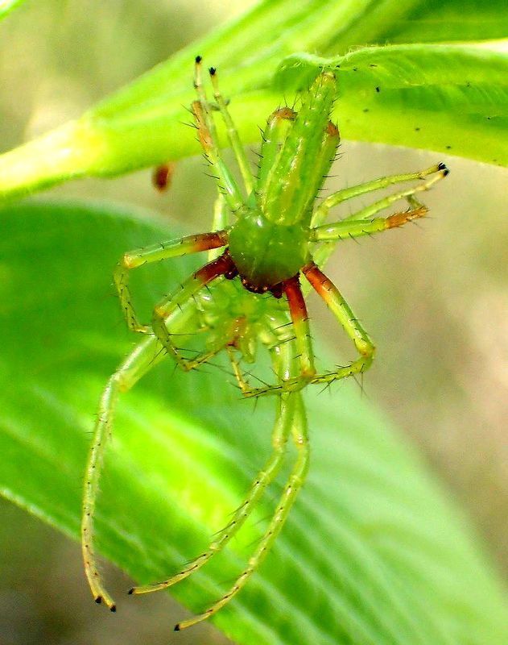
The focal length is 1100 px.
**Roughly how long would you say the green spider located at [254, 294] is? A rough figure will do.**
25 millimetres

